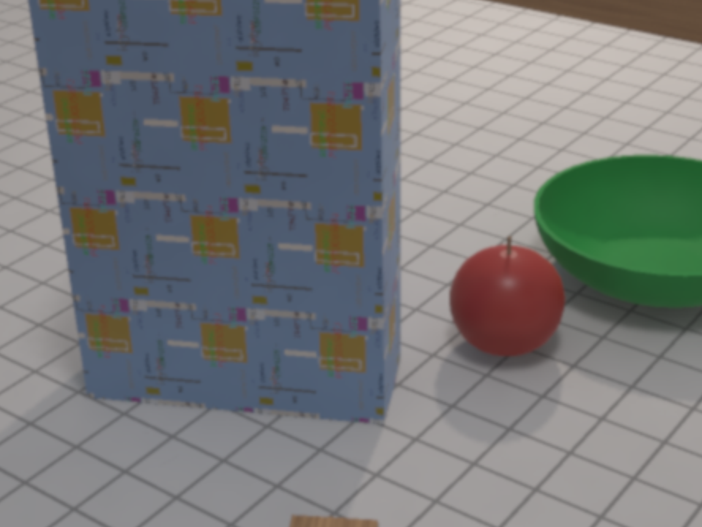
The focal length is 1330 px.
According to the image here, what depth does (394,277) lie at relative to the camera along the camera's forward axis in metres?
0.665

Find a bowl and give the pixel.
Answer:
[664,228]

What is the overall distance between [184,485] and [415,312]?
191 millimetres

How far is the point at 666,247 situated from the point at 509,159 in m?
0.160

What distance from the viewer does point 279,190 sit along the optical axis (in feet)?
2.003

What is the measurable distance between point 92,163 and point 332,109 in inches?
4.74

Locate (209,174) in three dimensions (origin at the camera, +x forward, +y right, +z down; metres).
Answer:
(0.613, -0.065, -0.041)

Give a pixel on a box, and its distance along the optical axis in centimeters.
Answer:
[228,171], 61.0 centimeters

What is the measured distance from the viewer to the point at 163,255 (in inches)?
25.17

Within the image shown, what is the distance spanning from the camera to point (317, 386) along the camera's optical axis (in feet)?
2.173

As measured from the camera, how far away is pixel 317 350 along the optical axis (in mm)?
651

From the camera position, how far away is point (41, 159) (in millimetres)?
950

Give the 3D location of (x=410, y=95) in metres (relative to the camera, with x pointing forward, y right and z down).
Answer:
(1.036, 0.046, -0.131)

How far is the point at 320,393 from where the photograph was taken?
0.664 m

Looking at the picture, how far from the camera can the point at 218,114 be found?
1.957 feet
